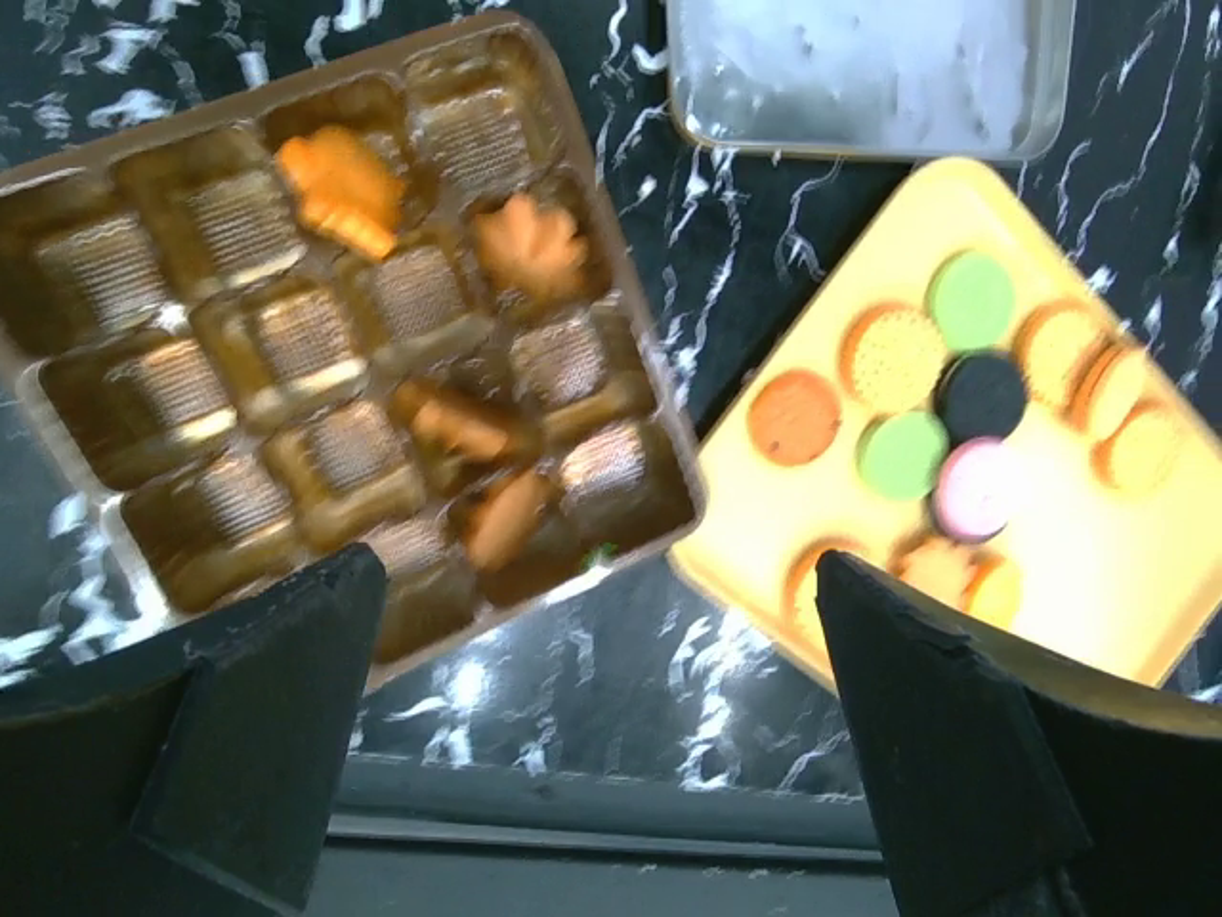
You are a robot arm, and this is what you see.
How broad is the orange cookie located at (795, 409)? Roughly is fine. -> 4 cm.
Give me the depth of the brown tray located at (205, 363). Roughly is fine. -> 26 cm.
Which is the closer of the two, the orange cookie located at (795, 409) or the yellow tray located at (1121, 572)? -> The orange cookie.
